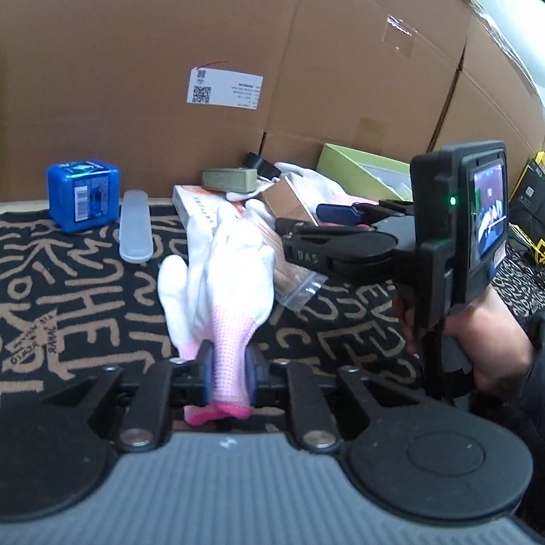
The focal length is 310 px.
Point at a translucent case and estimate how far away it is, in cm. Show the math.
Location: (135, 231)
Opposite edges: (119, 227), (151, 227)
Size in pixels = 151 − 119 = 32 px
True size ≈ 2.9 cm
Distance = focal length × true size ÷ size in pixels = 310 × 2.9 ÷ 32 = 28.1 cm
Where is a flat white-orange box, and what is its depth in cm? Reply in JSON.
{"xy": [197, 206], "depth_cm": 30.6}
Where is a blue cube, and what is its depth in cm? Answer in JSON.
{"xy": [84, 195], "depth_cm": 24.7}
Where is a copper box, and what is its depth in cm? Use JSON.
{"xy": [285, 197], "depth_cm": 28.8}
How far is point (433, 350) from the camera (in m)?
0.139
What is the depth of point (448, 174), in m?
0.106
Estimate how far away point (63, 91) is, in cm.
23.8
